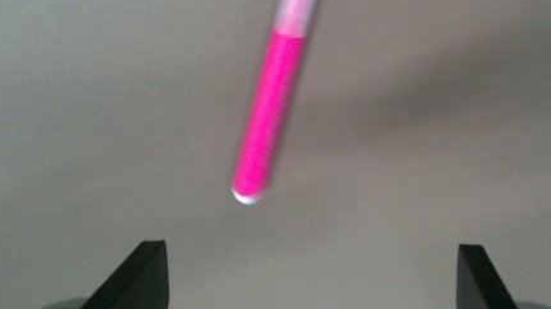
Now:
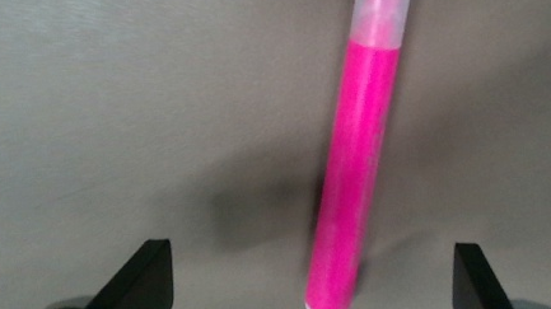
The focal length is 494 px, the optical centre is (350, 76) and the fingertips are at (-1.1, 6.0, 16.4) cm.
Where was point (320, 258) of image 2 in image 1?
[245, 150]
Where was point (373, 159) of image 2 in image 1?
[283, 102]
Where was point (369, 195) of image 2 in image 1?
[278, 123]
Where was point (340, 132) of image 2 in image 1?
[263, 83]
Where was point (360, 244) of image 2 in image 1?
[270, 151]
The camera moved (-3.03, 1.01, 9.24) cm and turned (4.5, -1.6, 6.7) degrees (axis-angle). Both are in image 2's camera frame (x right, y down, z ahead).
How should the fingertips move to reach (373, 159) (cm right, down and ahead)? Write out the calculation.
Same point in image 1: (283, 102)
Lens distortion: small
With the camera's turn undone = (283, 102) rotated by (-4.5, 1.6, -6.7) degrees = (302, 148)
Parallax in x = 302 - 373 = -71 px
Pixels from centre = 302 - 350 = -48 px
Depth = (focal length × move right - pixels from centre × move ahead) / parallax = (494 × (-3.03) - (-48) × 9.24) / (-71) = (-1496.82 - (-443.52)) / (-71) = -1053.3 / (-71) = 14.8 cm
Right of the camera = (x - centre x) × depth / focal length = (373 - 350) × 14.8 / 494 = 0.7 cm
Down from the camera = (y - centre y) × depth / focal length = (159 - 76) × 14.8 / 494 = 2.5 cm
Offset = (right, down, depth) - fingertips = (0.7, 2.5, 14.8) - (-1.1, 6.0, 16.4) = (1.8, -3.5, -1.6) cm
Between the fingers? no
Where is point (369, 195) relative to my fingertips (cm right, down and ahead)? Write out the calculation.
Same point in image 1: (278, 123)
Lens distortion: small
With the camera's turn undone = (278, 123) rotated by (-4.5, 1.6, -6.7) degrees = (300, 170)
Parallax in x = 300 - 369 = -69 px
Pixels from centre = 300 - 350 = -50 px
Depth = (focal length × move right - pixels from centre × move ahead) / parallax = (494 × (-3.03) - (-50) × 9.24) / (-69) = (-1496.82 - (-462)) / (-69) = -1034.82 / (-69) = 15.0 cm
Right of the camera = (x - centre x) × depth / focal length = (369 - 350) × 15.0 / 494 = 0.6 cm
Down from the camera = (y - centre y) × depth / focal length = (195 - 76) × 15.0 / 494 = 3.6 cm
Offset = (right, down, depth) - fingertips = (0.6, 3.6, 15.0) - (-1.1, 6.0, 16.4) = (1.7, -2.4, -1.4) cm
Between the fingers? no
